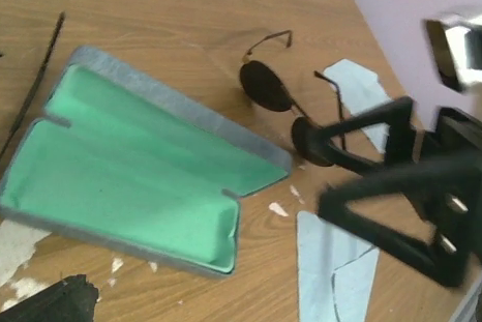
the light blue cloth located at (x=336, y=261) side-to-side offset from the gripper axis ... right: 5 cm
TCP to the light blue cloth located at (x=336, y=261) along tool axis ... 25 cm
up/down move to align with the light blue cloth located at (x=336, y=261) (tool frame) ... down: 20 cm
